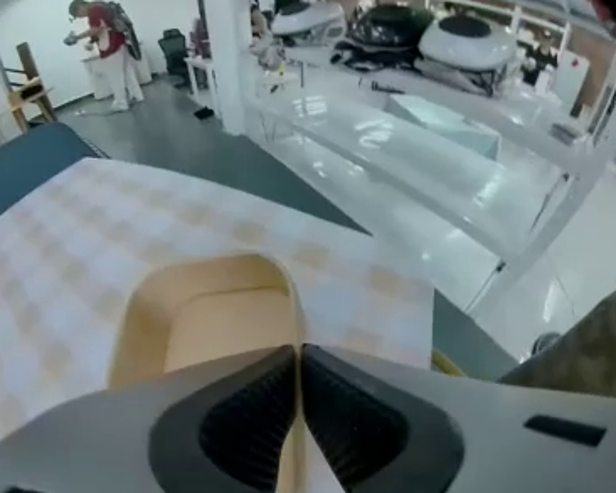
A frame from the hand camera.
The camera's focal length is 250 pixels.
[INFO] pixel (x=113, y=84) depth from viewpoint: 2.42 m
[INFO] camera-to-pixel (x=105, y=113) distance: 2.63 m
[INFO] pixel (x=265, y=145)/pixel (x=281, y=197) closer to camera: Pixel (x=281, y=197)
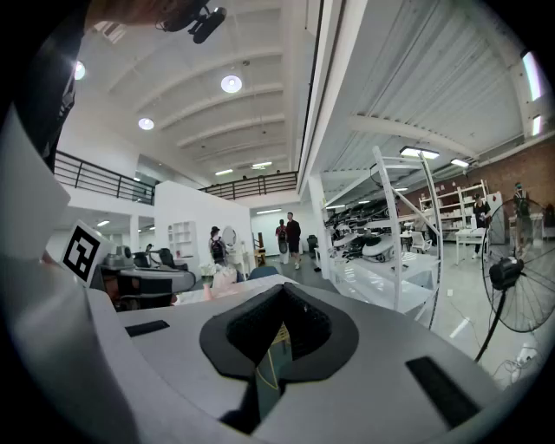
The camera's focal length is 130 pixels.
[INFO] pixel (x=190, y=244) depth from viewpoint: 3.70 m
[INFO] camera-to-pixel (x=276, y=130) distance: 5.87 m
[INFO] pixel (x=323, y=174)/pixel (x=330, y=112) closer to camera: Pixel (x=330, y=112)
